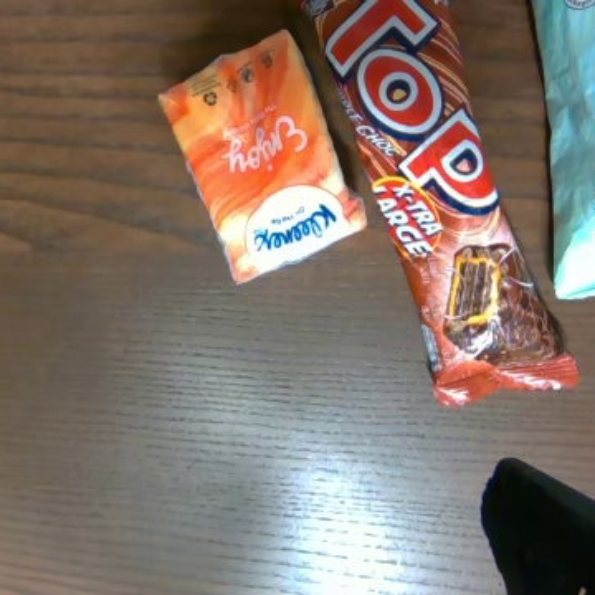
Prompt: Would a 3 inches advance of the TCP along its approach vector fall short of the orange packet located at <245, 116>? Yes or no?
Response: Yes

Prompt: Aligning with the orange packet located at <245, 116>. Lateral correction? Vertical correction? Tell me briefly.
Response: Just 0.3 inches to the right and 1.9 inches up.

